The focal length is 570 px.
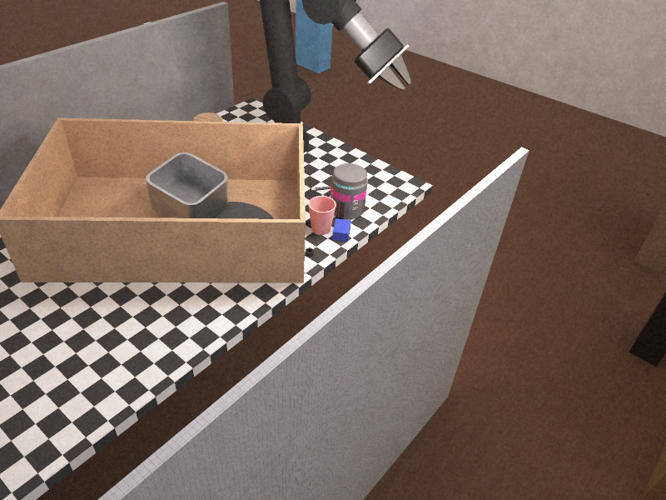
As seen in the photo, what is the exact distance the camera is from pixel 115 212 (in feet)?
4.564

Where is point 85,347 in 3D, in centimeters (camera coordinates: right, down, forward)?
(-47.5, 18.6, 108.5)

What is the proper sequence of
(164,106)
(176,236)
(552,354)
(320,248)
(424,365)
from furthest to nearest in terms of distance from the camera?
(552,354) → (164,106) → (424,365) → (320,248) → (176,236)

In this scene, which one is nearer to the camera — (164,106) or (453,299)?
(453,299)

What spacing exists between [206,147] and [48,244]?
47.3 cm

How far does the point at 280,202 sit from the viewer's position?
1.459 m

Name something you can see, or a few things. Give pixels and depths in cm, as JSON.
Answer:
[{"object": "bin", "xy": [187, 187], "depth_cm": 141.7}, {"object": "cup", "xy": [321, 218], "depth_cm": 133.2}, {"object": "jar", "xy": [349, 190], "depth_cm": 136.0}, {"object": "block", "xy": [341, 230], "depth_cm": 135.2}]

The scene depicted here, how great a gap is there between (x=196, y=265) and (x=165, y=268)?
0.068 metres

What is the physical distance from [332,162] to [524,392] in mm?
1109

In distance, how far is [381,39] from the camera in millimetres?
1347

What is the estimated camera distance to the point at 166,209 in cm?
132.2

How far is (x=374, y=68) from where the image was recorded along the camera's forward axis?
4.435 ft

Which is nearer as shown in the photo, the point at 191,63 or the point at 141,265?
the point at 141,265

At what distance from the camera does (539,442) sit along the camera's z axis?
188.6 centimetres

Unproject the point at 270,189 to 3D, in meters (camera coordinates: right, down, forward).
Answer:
(-0.166, -0.160, 1.498)

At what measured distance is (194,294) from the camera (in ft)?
3.948

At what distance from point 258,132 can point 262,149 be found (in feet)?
0.170

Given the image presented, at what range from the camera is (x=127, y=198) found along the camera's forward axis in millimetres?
1434
